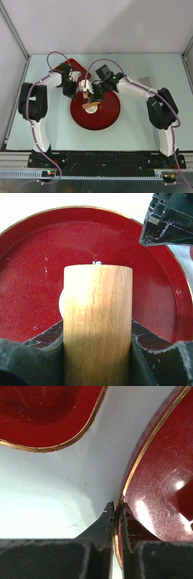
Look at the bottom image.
From the viewpoint of this photo, point x=79, y=390 is 10.5 cm away.
Point x=82, y=411 is at a depth of 10.2 cm.
The direct distance between point x=79, y=390 and the red tray @ x=21, y=408 works out to 3.3 cm.
The distance between the lens and the red tray @ x=21, y=408 is 10.7 cm.
The vector from point x=146, y=490 to point x=116, y=489 has a length of 2.3 cm.
